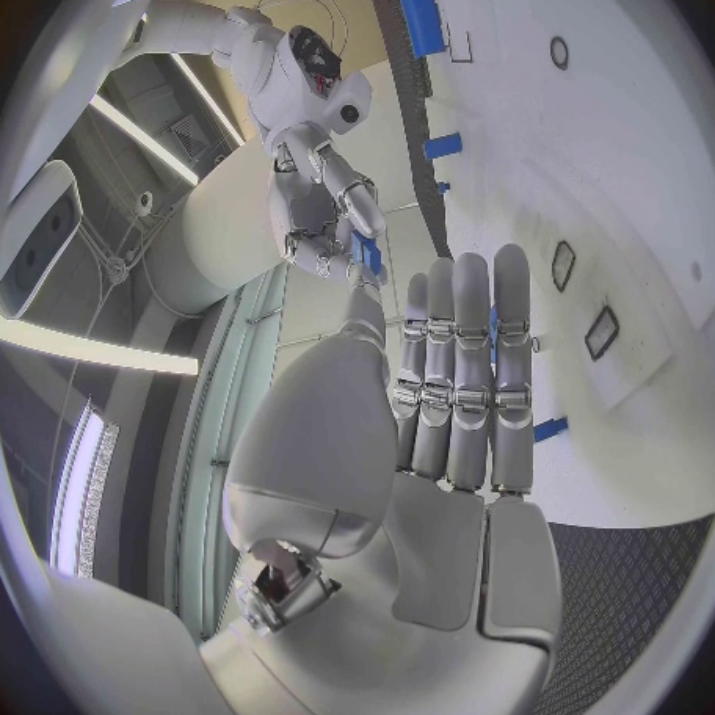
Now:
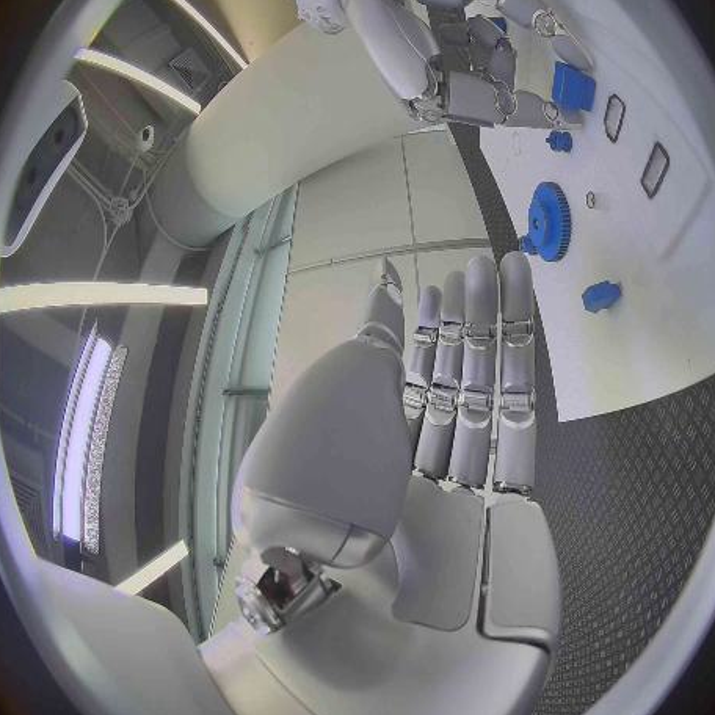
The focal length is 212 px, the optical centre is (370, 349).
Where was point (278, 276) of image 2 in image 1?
[268, 348]
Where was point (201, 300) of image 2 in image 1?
[191, 369]
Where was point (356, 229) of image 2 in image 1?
[343, 307]
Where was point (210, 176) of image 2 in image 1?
[205, 248]
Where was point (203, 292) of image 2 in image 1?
[193, 362]
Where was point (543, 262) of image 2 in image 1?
hidden
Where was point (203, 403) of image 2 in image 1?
[190, 471]
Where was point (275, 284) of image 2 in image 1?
[265, 356]
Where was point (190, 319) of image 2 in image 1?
[179, 388]
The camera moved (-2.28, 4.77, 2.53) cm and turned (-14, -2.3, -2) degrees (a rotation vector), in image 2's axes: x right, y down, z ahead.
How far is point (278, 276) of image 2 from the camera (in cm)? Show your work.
Same point in image 1: (268, 348)
Lens distortion: too large to triangulate
Estimated depth ≈ 183.5 cm
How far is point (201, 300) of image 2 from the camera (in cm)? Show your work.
Same point in image 1: (191, 369)
Lens distortion: too large to triangulate
Estimated depth ≈ 118.6 cm
